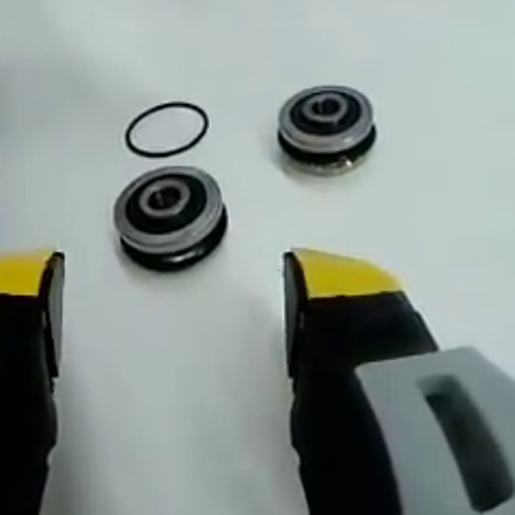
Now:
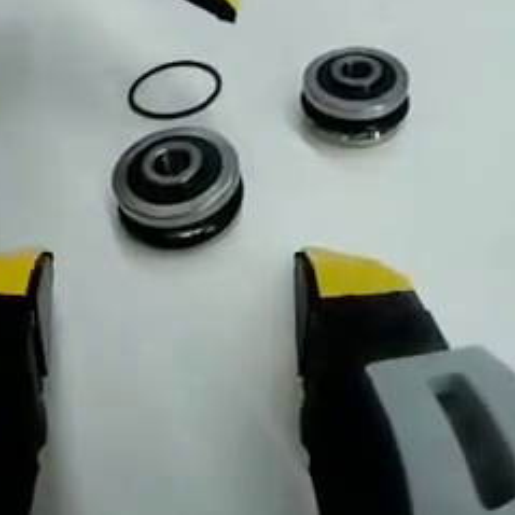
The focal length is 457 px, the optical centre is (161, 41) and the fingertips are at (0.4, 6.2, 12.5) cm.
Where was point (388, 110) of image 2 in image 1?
[356, 142]
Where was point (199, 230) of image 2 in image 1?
[190, 254]
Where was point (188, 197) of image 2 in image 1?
[179, 226]
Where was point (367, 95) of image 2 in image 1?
[336, 130]
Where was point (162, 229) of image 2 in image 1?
[157, 255]
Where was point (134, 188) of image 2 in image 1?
[132, 220]
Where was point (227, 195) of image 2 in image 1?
[213, 223]
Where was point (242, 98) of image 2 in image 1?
[226, 135]
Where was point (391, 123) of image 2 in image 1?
[360, 153]
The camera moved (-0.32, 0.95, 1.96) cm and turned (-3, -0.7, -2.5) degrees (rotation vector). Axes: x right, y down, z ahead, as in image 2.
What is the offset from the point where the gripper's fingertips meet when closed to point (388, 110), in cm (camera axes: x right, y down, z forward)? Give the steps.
Match in image 1: (356, 142)
Lens distortion: too large to triangulate
Estimated depth ≈ 14.9 cm
Right of the camera ≈ 8.2 cm
Down from the camera ≈ 2.5 cm
Offset = (right, down, depth) − fingertips = (8.2, 2.5, 14.9) − (0.4, 6.2, 12.5) = (7.8, -3.7, 2.4) cm
Between the fingers? no
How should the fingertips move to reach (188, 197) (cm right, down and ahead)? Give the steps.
Match in image 1: (179, 226)
Lens distortion: too large to triangulate
Estimated depth ≈ 13.3 cm
Right of the camera ≈ 0.8 cm
Down from the camera ≈ 4.7 cm
Offset = (right, down, depth) − fingertips = (0.8, 4.7, 13.3) − (0.4, 6.2, 12.5) = (0.4, -1.5, 0.8) cm
Between the fingers? maybe
